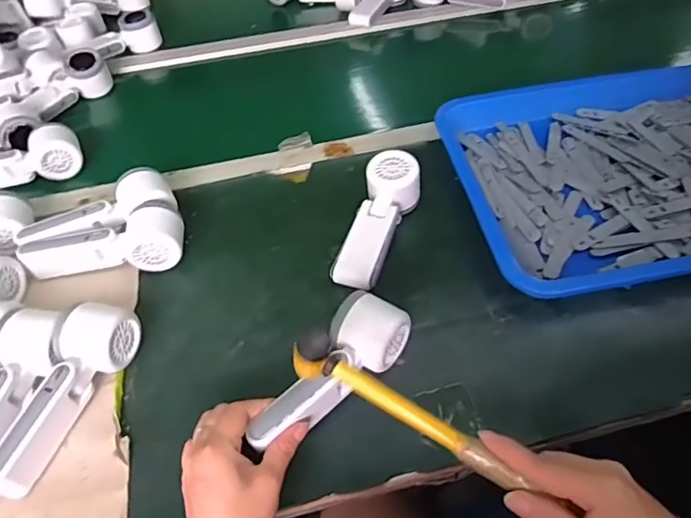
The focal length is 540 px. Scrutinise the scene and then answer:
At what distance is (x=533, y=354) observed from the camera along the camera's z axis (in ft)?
1.59

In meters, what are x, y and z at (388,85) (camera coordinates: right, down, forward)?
(0.100, -0.405, 1.250)

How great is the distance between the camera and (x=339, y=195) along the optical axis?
64.5 centimetres

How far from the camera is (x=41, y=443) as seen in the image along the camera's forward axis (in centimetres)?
43.5

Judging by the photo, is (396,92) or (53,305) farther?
(396,92)

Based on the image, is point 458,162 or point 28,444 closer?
point 28,444

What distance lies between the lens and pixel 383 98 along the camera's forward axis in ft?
4.23

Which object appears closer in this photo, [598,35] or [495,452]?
[495,452]

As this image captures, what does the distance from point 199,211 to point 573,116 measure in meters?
0.49

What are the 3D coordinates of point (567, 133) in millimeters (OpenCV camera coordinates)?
(281, -159, 677)

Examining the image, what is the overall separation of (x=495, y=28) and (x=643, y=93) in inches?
14.93

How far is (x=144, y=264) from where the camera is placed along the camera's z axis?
56.9cm

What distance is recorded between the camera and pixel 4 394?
0.45 meters

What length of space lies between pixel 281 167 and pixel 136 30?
0.46 meters

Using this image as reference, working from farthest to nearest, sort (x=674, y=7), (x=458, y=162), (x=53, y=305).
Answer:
(x=674, y=7) → (x=458, y=162) → (x=53, y=305)

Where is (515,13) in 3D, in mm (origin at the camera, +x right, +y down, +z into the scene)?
(320, -463, 1007)

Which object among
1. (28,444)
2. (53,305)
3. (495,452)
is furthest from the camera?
(53,305)

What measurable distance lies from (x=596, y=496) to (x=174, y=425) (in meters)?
0.33

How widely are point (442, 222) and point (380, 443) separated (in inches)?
10.80

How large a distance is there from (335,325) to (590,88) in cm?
51.1

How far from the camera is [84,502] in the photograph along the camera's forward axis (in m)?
0.42

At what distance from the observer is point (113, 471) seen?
17.13 inches

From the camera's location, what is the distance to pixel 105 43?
915 mm
